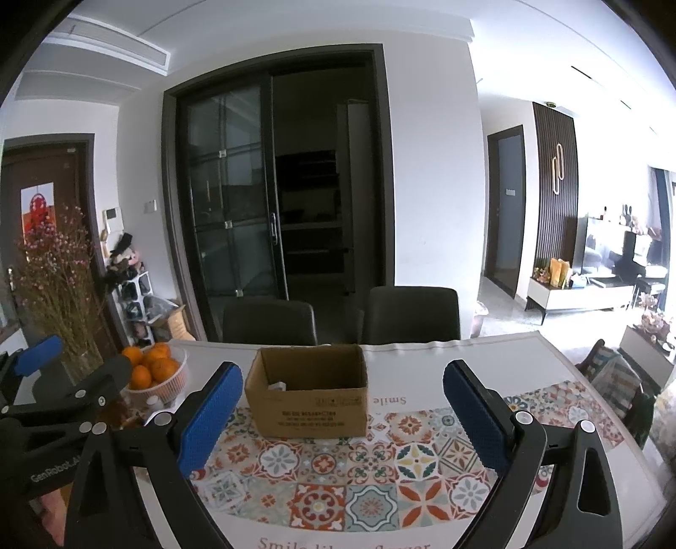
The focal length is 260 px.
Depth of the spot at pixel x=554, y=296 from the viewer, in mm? 1969 millimeters.
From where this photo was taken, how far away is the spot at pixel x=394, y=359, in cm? 76.2 centimeters.
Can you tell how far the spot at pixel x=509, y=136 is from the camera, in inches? 92.4 inches.
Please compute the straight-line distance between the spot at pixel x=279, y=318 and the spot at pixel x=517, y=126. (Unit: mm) 3257 millimeters.
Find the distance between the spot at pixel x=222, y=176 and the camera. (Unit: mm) 1538 millimeters.
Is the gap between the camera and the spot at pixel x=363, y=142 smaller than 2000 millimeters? Yes.
